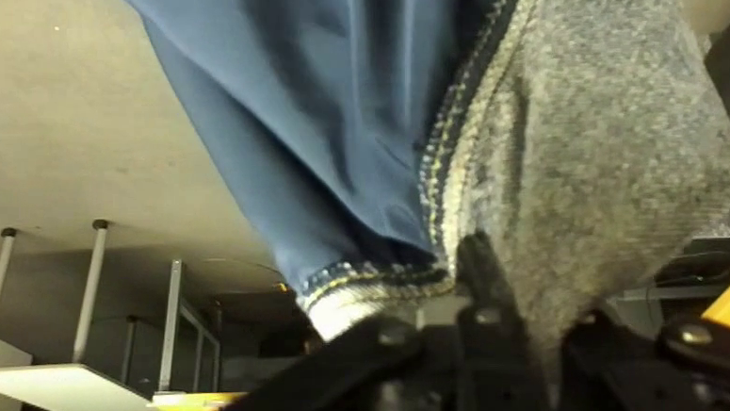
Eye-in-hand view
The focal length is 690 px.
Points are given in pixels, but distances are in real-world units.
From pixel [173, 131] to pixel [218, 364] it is 2.39 m.
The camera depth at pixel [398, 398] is 0.12 m.
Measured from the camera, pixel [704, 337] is 0.12 m away.
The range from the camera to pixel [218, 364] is 4.67 m.
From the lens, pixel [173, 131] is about 2.72 m away.
